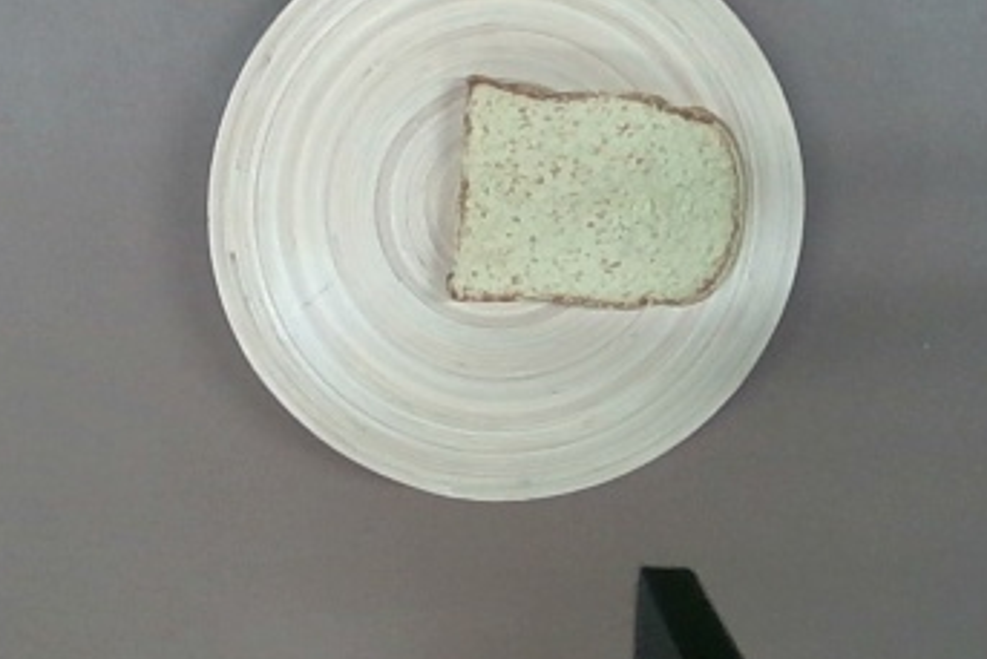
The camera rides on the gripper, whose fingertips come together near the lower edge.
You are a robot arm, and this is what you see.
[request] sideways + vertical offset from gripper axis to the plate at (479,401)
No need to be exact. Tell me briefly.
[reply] You'd move 6 cm to the right and 8 cm down.
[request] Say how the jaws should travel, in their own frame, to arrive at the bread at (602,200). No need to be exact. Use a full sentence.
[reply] I'd say 12 cm to the right, 3 cm up and 41 cm forward.
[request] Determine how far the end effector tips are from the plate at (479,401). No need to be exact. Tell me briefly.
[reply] 44 cm.
